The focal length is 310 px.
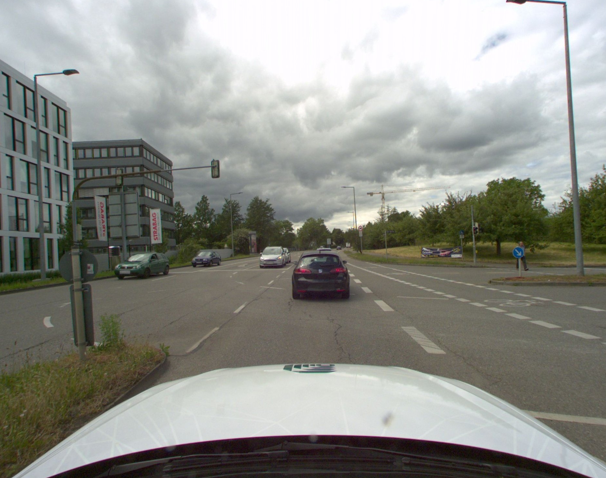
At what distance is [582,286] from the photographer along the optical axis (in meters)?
10.5

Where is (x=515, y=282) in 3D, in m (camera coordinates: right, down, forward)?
(7.72, 1.58, 11.33)

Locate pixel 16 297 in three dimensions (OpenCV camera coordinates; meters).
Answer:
(-10.59, 2.14, 11.67)

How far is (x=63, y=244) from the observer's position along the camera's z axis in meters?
25.9

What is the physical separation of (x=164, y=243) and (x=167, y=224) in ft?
79.2

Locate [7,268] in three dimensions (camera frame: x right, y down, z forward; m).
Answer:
(-24.84, 2.44, 26.57)

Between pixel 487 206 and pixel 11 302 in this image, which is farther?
pixel 487 206

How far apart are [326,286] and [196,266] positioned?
2253 centimetres

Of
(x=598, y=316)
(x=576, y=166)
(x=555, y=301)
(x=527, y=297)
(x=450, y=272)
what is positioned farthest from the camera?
(x=450, y=272)

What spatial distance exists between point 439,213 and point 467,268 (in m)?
15.6

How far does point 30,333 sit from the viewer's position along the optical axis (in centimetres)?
629

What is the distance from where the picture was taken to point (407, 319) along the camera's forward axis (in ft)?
21.5

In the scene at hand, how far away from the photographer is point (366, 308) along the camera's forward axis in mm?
7861

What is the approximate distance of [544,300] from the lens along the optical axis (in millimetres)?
8294

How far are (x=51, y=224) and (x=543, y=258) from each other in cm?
4596

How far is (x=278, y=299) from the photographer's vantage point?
9.44 meters

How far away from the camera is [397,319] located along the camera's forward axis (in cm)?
664

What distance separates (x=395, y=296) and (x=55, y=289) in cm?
1434

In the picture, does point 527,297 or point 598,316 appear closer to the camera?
point 598,316

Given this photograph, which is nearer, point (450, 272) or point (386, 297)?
point (386, 297)

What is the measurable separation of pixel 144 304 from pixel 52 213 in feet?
100

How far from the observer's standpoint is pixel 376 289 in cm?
1143

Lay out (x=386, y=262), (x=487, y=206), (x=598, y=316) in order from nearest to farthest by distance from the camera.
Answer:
(x=598, y=316) → (x=386, y=262) → (x=487, y=206)
